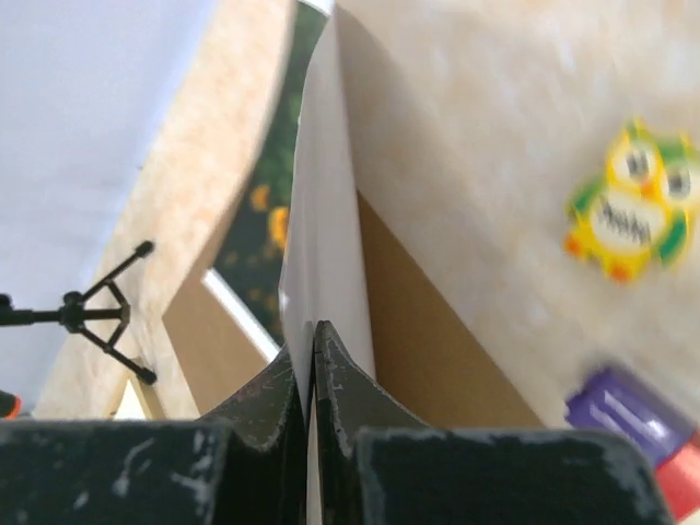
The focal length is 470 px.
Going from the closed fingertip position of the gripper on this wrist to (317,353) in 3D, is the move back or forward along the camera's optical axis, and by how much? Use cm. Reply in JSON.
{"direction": "back", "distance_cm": 3.5}

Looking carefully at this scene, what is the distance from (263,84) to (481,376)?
0.330 m

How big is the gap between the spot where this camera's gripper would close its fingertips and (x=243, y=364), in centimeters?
32.4

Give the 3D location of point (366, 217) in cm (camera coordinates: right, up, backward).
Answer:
(1.2, 3.4, -35.8)

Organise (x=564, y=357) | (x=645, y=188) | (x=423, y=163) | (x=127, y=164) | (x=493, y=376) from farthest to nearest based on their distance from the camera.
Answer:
(x=127, y=164) > (x=423, y=163) > (x=493, y=376) > (x=564, y=357) > (x=645, y=188)

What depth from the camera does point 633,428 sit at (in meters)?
0.217

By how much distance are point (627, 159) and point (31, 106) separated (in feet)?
1.895

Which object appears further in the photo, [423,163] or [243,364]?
[243,364]

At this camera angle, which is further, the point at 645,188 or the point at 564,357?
the point at 564,357

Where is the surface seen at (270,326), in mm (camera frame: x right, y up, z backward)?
(-72, -58, -424)

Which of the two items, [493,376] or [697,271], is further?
[493,376]

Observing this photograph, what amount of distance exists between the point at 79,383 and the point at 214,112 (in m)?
0.516

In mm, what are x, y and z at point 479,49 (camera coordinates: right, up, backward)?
(82, 135, -305)

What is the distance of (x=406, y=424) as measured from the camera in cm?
7.6

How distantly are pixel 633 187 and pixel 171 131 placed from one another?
0.502 meters

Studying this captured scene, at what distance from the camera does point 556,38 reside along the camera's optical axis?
274 mm

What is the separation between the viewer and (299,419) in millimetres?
86

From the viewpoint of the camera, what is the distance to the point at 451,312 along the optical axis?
1.013 ft

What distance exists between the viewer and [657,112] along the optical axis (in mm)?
240

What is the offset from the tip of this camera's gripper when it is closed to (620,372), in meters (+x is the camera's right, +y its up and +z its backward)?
(0.145, -0.033, -0.091)

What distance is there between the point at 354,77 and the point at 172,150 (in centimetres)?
28.8

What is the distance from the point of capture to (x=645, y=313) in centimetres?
23.9

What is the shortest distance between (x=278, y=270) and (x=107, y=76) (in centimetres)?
32.6

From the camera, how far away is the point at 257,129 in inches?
17.78

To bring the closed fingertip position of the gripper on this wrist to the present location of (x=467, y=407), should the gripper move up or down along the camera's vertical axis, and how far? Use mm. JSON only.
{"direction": "down", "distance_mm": 69}

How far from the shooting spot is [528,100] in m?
0.283

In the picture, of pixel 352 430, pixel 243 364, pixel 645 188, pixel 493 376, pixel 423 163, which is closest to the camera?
pixel 352 430
